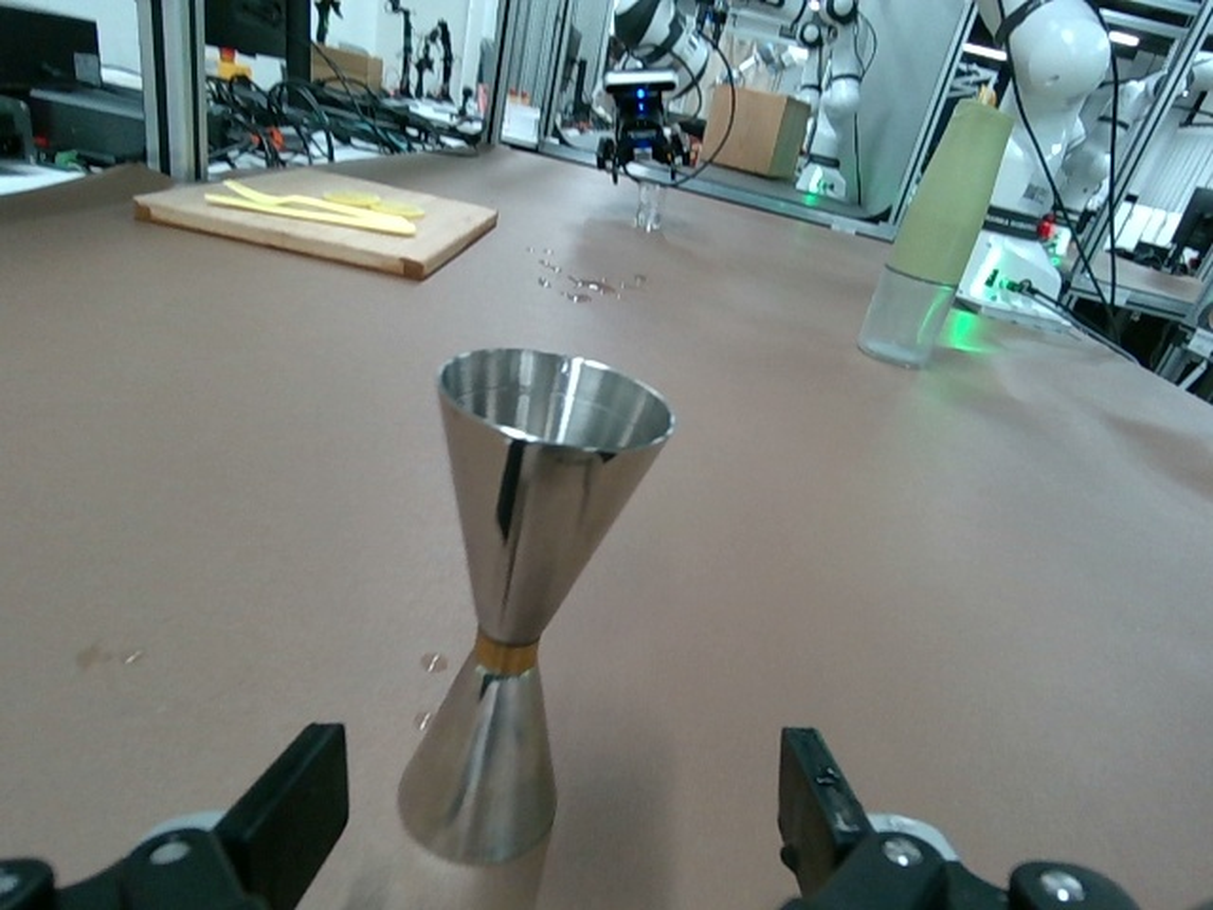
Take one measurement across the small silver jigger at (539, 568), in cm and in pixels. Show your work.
Physical size: about 12.5 cm
Opposite edges: (513, 855), (560, 355)
Apparent size = sqrt((560 - 513)^2 + (855 - 355)^2) = 502 px
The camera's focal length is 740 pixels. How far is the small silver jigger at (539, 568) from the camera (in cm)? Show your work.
Depth = focal length * physical size / apparent size = 740 * 12.5 / 502 = 18.4 cm
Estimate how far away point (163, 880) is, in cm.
9.7
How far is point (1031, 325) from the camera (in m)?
1.109
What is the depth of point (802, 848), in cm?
12.9
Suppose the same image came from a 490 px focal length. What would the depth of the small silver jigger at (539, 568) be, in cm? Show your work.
Depth = focal length * physical size / apparent size = 490 * 12.5 / 502 = 12.2 cm
